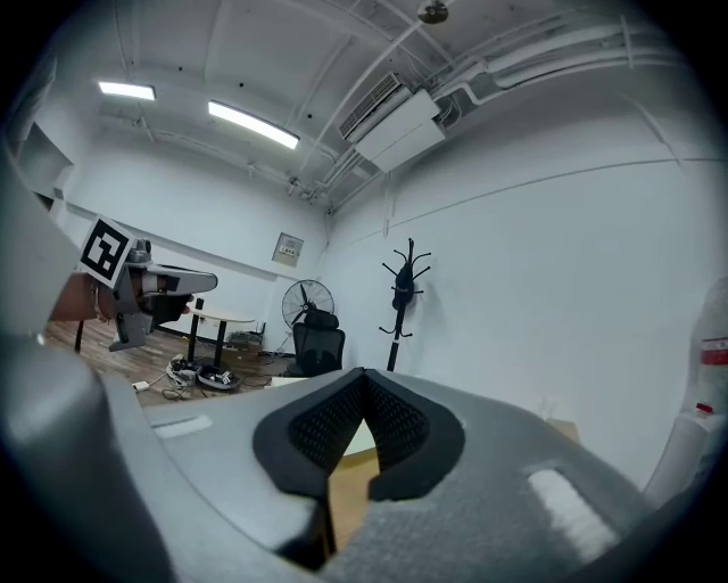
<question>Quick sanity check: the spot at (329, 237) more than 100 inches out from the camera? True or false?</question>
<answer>true</answer>
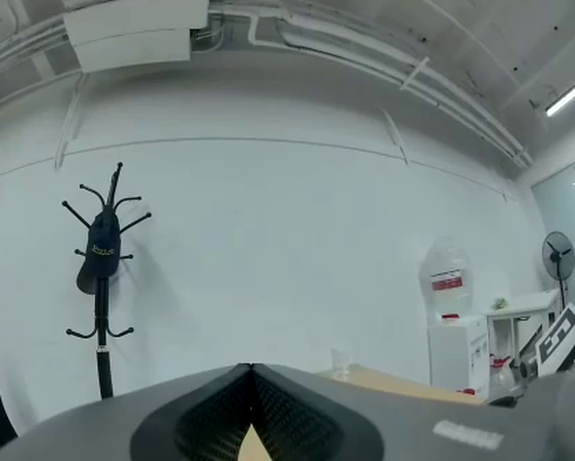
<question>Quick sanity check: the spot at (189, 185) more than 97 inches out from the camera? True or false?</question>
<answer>false</answer>
